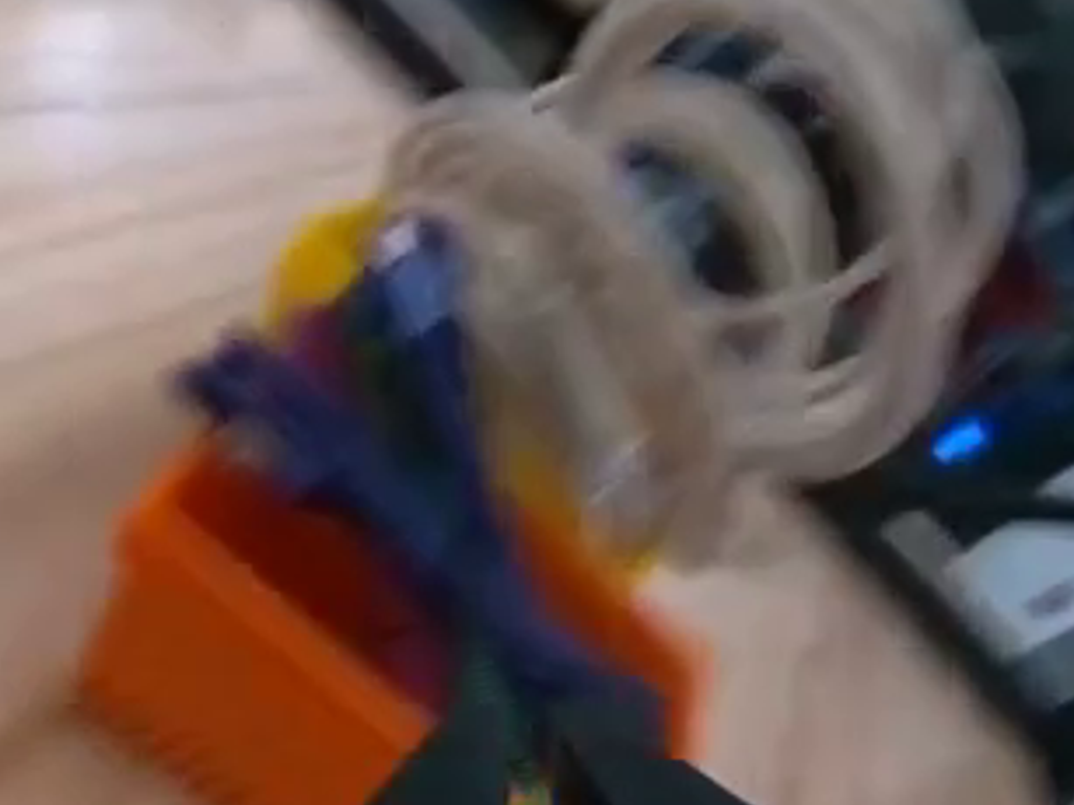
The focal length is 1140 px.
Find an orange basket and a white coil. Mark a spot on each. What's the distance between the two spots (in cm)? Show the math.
Orange basket: at (229, 677), depth ≈ 24.8 cm
White coil: at (680, 386), depth ≈ 31.0 cm
Gap in the image plane ≈ 13.4 cm
Depth gap = 31.0 - 24.8 = 6.2 cm
Straight-line distance = √(gap in the image plane² + depth gap²) = √(13.4² + 6.2²) = 14.8 cm
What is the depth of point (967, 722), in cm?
68.3
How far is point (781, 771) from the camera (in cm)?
49.3
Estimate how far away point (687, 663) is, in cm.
33.5
